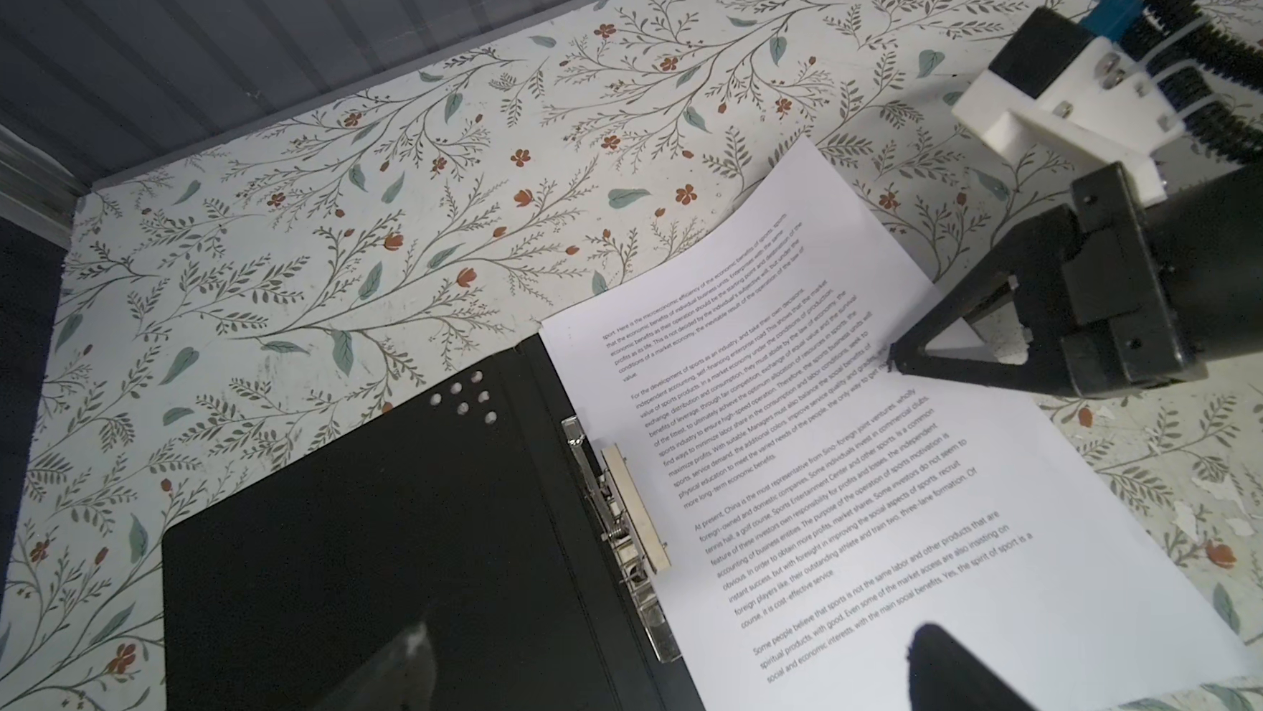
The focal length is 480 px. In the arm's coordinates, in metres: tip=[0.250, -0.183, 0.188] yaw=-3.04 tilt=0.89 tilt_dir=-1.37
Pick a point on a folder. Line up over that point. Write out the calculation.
Folder: at (351, 542)
Spot straight below the gripper: (705, 627)
Offset right in the image ≈ -0.212 m
Offset up in the image ≈ 0.045 m
Image right, in the arm's axes = (cos(yaw), sin(yaw)) = (cos(-3.04), sin(-3.04)) = (-0.995, -0.101)
Image up, in the arm's axes = (-sin(yaw), cos(yaw)) = (0.101, -0.995)
Move = offset right × image right + offset up × image up = -0.212 × (-0.995, -0.101) + 0.045 × (0.101, -0.995) = (0.215, -0.023) m
Target = tip + move = (0.250, -0.183) + (0.215, -0.023) = (0.465, -0.206) m
Length of the move = √(0.215² + (-0.023)²) = 0.216 m
Lined up already (within 0.02 m)? 0.216 ≥ 0.02, so no
